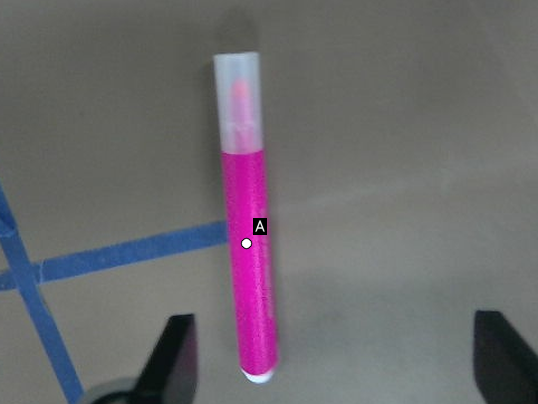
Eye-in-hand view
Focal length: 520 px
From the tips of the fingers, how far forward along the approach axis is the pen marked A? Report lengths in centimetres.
6.2 cm more.
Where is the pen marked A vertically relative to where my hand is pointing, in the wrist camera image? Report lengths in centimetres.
0.8 cm up in the tool frame.
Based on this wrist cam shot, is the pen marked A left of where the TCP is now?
yes
